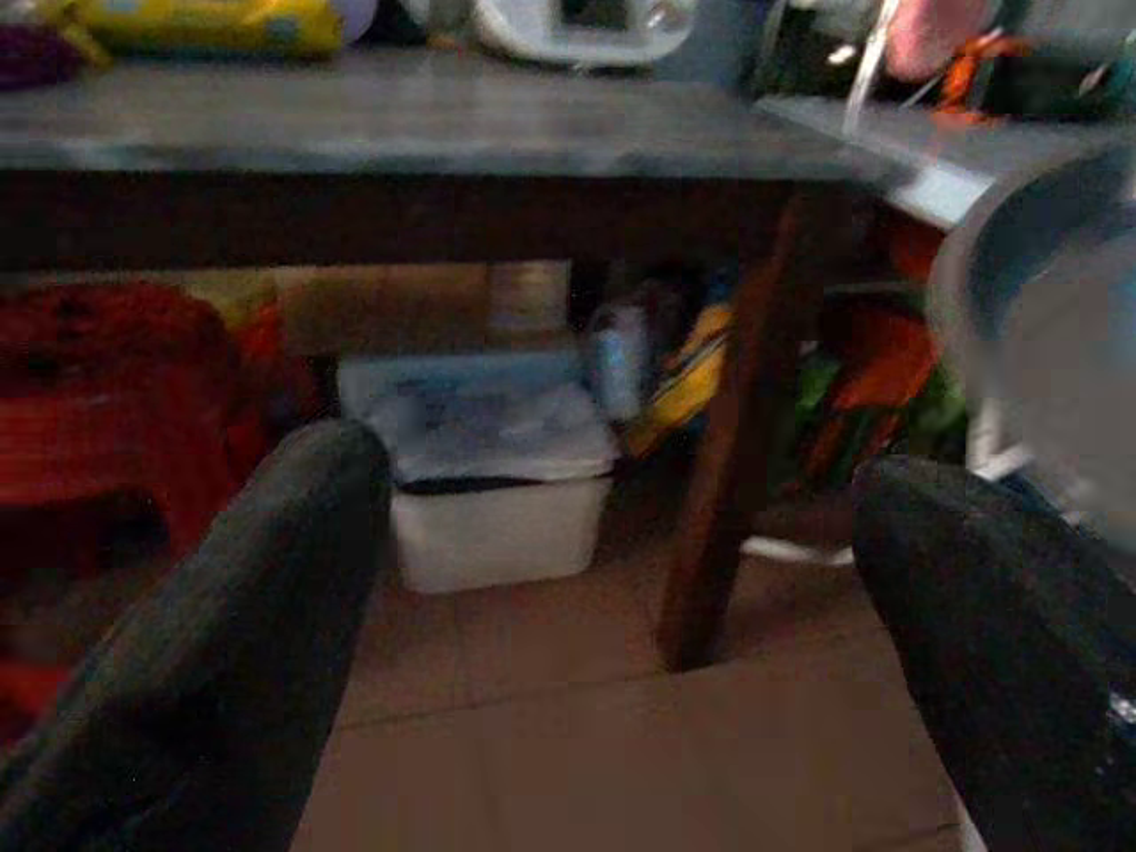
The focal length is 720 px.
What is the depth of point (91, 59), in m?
0.632
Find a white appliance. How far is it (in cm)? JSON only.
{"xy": [593, 34], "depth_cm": 84.1}
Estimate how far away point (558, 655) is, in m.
1.006
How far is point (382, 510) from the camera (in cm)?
9.7
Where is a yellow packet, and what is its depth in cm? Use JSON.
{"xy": [281, 27], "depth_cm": 72.6}
